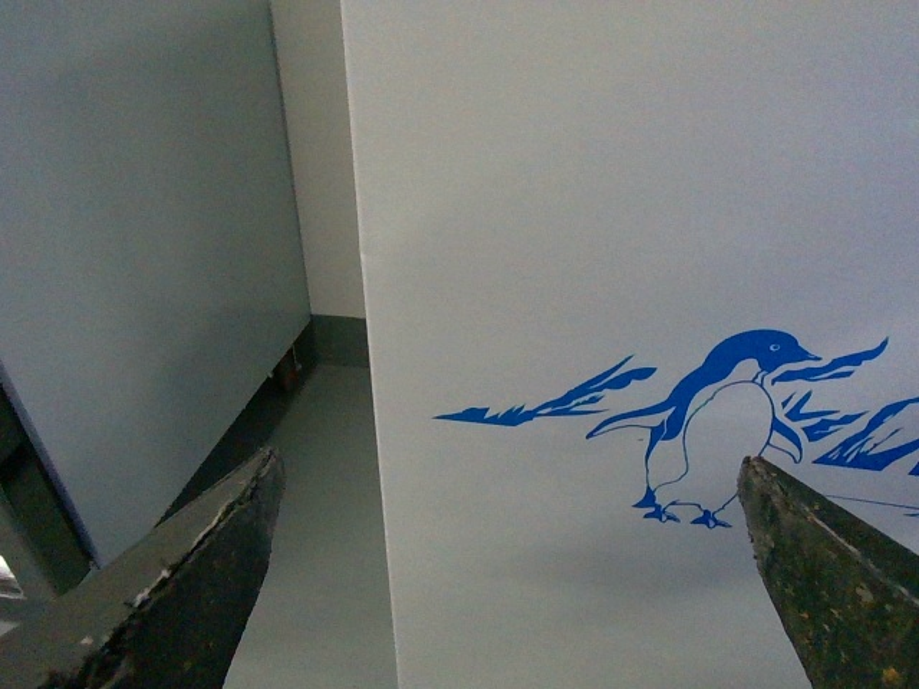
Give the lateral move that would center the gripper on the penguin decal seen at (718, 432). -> Roughly 12.8cm right.
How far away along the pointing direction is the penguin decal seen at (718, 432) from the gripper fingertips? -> 16.1cm ahead.
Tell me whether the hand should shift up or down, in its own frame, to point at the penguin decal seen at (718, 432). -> The gripper should go down.
